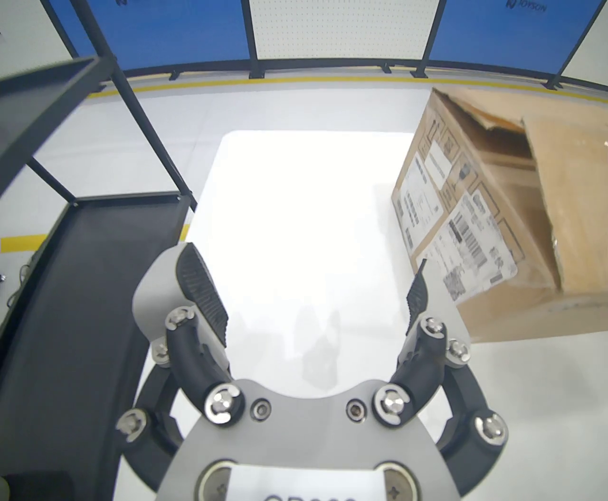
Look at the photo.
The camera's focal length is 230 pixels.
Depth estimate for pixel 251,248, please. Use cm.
About 32.7 cm.

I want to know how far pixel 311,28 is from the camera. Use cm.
The camera is 173.6 cm from pixel 311,28.

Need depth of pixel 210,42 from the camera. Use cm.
That's 177.2 cm.

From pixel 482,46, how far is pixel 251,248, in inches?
That's roughly 107.7 in.

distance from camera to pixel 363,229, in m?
Looks like 0.340 m.

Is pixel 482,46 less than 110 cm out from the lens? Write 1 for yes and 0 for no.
0

